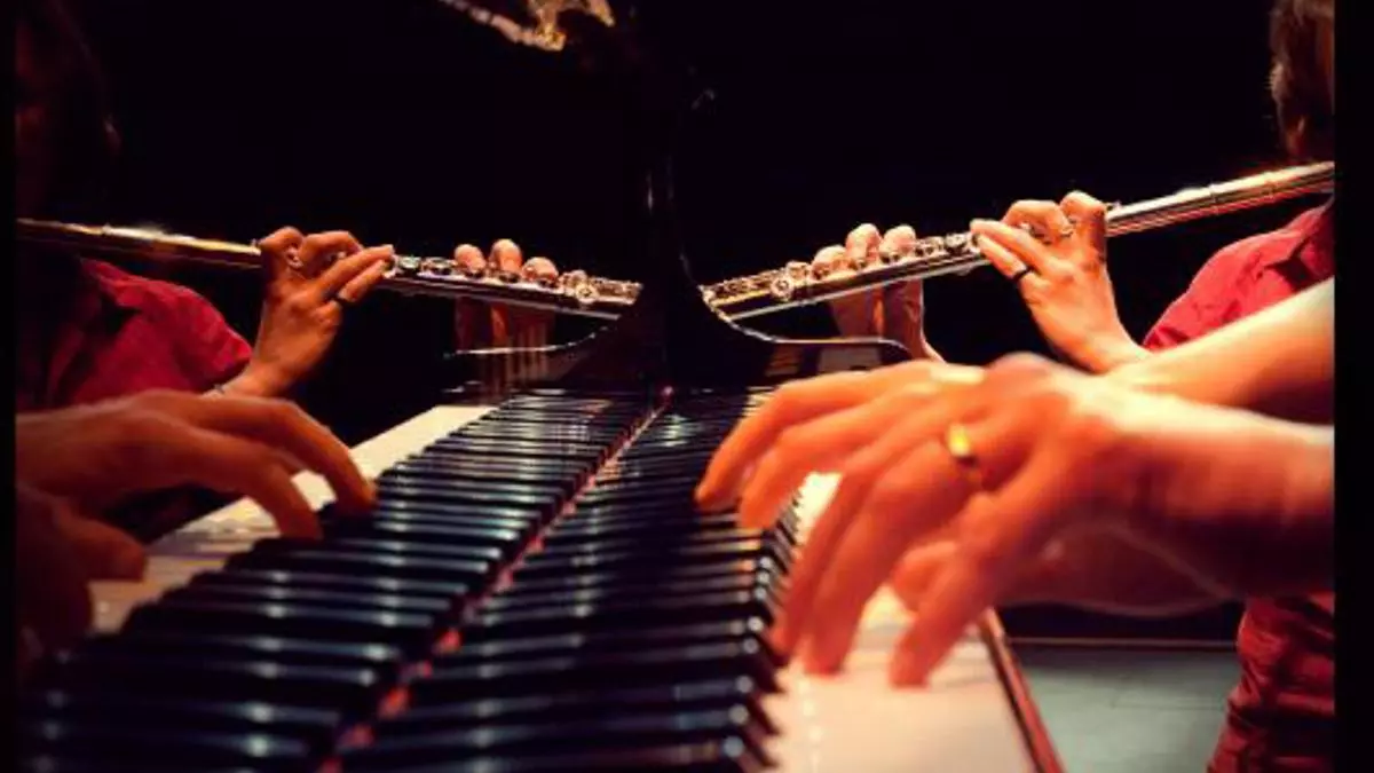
<question>open gripper how much for the black piano key at <565, 740>? A rough figure will do.</question>
<answer>0.01m</answer>
<question>please estimate depth for the black piano key at <565, 740>
A rough figure will do.</question>
<answer>0.40m</answer>
